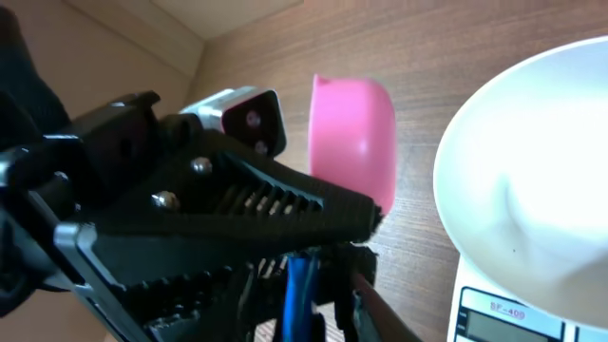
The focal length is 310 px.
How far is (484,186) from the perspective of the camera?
24.7 centimetres

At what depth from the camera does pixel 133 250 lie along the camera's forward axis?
0.082 meters

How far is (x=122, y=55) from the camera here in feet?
2.228

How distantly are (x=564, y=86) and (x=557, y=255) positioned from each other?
0.391 feet

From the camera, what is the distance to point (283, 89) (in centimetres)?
54.4

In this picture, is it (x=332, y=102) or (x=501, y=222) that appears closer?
(x=332, y=102)

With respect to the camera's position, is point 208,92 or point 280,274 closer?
point 280,274

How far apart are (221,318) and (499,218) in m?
0.249

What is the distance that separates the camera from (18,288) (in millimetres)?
115

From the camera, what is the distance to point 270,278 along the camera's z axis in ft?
0.336

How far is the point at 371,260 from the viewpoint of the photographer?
0.106 metres

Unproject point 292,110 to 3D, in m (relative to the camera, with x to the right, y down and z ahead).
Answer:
(-0.015, -0.099, 0.511)

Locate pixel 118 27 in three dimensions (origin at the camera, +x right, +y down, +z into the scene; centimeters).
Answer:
(-40.0, -31.3, 66.7)

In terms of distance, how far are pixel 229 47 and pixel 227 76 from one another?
9.2cm

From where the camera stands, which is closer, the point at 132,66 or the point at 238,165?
the point at 238,165

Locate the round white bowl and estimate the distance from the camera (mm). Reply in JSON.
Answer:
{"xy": [532, 191], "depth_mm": 240}

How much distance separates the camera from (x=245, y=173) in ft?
0.368

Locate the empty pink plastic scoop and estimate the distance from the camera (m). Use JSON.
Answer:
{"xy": [353, 134], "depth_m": 0.107}
